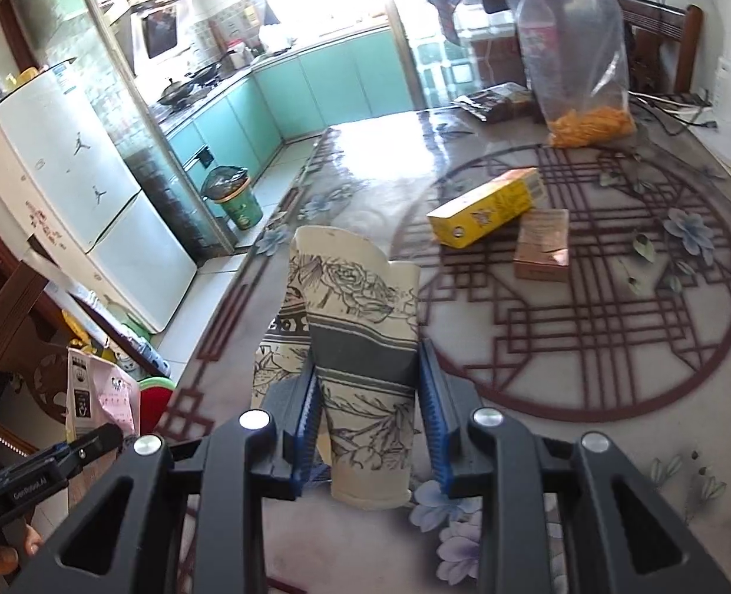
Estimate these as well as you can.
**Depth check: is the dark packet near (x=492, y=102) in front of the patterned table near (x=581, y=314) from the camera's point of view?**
no

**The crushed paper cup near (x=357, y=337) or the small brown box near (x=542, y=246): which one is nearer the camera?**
the crushed paper cup

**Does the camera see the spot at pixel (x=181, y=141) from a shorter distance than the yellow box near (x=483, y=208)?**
no

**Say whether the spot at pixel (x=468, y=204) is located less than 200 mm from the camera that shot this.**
no

